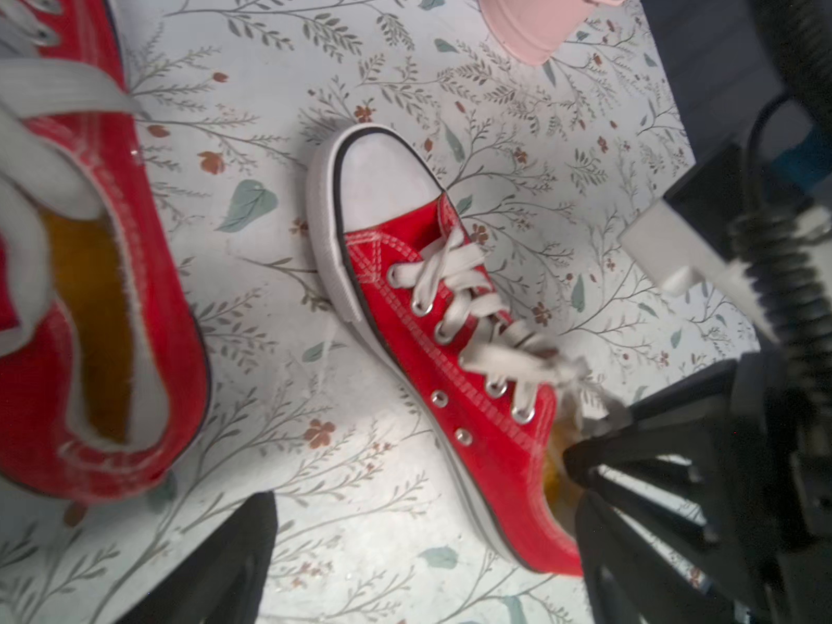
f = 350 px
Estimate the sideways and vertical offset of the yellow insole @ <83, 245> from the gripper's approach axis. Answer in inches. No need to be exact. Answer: left by 4 in; up by 2 in
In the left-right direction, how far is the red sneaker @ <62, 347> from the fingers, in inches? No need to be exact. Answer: left by 4 in
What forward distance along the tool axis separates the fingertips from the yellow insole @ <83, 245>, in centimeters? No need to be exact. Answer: about 4 cm
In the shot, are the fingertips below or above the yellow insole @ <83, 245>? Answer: below
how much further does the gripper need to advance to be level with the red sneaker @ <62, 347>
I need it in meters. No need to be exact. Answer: about 0.03 m
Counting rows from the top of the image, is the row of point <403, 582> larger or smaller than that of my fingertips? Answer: larger
